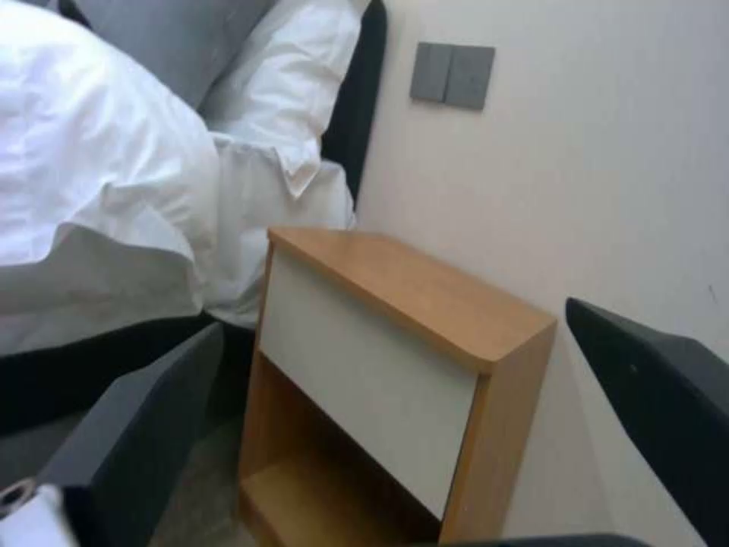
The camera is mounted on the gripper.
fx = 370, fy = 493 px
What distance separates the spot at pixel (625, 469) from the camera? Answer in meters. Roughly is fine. 0.58 m
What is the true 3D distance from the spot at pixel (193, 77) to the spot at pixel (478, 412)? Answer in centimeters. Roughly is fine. 60 cm
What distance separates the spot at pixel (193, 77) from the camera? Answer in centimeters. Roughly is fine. 63 cm
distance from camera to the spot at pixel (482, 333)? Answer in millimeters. 448 mm
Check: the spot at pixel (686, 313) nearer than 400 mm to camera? No
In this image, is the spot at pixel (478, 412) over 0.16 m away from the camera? Yes
